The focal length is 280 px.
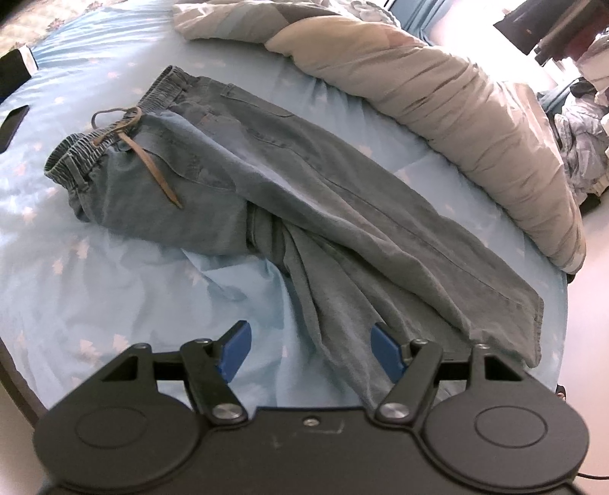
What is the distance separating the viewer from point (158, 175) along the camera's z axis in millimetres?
288

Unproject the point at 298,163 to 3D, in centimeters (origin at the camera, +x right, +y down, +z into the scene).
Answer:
(-2.2, -14.9, 42.8)

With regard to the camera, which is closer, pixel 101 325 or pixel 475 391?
pixel 475 391

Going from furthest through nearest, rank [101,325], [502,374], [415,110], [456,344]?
[415,110]
[456,344]
[101,325]
[502,374]

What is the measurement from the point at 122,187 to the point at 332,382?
358 millimetres

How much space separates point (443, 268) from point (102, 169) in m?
0.55

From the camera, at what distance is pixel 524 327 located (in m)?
0.48

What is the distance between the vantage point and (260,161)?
0.41 meters

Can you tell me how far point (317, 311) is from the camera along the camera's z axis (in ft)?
1.14

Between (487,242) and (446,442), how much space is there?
0.60 m

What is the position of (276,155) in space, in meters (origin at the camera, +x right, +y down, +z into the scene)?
(-0.057, -0.163, 0.426)

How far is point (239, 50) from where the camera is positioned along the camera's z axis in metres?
0.52

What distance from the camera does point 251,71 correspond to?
0.50 m

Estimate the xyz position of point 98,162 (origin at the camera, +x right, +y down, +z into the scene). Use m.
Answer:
(-0.278, -0.126, 0.273)

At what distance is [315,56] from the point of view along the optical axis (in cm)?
47.1

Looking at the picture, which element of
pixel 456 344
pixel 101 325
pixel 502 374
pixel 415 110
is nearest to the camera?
pixel 502 374

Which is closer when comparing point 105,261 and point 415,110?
point 105,261

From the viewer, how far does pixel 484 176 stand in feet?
1.77

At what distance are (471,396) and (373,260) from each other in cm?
31.8

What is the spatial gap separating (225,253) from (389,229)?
25.8 centimetres

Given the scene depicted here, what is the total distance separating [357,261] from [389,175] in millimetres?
203

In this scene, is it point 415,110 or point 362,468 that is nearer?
point 362,468

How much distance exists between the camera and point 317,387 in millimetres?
327
